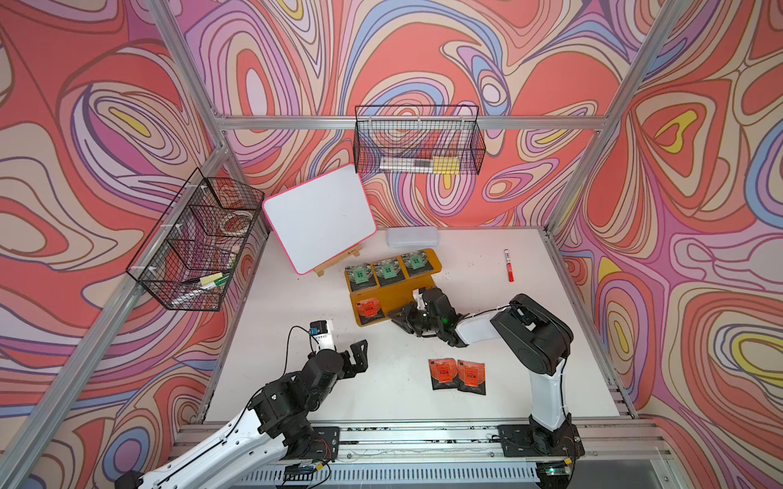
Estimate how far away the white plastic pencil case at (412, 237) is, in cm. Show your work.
Physical span ≈ 21.1 cm
Edges: (386, 237), (439, 237)
Span in the image = 439 - 386 = 53 px
Focal length ≈ 300 px
Depth = focal length · physical span / span in the image = 300 · 21.1 / 53 = 119.4 cm
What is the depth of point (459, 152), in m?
1.02
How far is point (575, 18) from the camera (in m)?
0.74
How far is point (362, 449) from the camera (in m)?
0.74
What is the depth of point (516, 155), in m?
1.02
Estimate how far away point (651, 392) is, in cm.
78.7
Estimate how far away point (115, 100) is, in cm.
60.1
